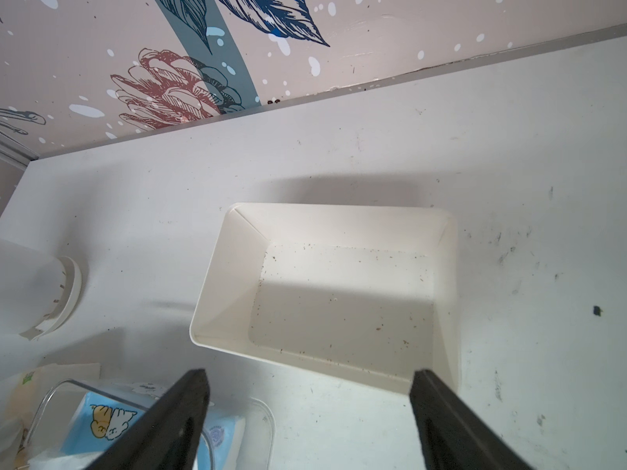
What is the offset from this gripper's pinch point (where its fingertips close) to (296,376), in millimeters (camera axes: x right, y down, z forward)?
(-17, 91, 187)

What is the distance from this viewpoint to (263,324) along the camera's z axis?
313 mm

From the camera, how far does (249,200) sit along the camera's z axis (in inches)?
15.23

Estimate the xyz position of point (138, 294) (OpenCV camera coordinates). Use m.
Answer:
(-0.255, 0.081, 0.377)

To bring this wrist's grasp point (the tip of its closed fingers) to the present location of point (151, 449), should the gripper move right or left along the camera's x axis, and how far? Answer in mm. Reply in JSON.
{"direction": "left", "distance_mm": 39}

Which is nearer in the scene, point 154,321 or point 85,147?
point 154,321

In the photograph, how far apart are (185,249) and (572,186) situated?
0.474 m

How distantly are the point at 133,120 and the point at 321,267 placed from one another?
0.518 metres

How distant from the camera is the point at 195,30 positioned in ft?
1.314

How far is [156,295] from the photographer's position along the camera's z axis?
14.48 inches

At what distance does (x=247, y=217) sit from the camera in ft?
0.946

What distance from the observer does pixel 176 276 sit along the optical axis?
37.1 centimetres

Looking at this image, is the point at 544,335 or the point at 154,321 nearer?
the point at 544,335

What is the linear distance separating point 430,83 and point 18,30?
64.4cm

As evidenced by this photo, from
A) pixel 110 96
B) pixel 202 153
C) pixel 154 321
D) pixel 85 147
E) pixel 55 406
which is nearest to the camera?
pixel 55 406

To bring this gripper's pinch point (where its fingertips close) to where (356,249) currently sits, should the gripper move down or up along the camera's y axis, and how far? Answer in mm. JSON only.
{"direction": "up", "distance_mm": 34}

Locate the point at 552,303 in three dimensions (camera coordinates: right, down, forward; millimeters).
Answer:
(220, 59, 249)

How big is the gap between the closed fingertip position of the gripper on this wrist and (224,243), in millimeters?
196

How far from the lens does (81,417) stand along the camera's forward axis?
0.224 meters

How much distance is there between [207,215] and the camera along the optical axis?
397mm

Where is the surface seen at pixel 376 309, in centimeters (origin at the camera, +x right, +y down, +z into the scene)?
(6.7, 7.4, 28.6)

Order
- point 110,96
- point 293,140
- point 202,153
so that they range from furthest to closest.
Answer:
point 110,96
point 202,153
point 293,140

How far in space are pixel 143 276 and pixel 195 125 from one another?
11.07 inches

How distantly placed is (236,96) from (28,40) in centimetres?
33.6

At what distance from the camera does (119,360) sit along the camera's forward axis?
34.5 centimetres

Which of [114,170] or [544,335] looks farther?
[114,170]

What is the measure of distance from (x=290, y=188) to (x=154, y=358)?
274mm
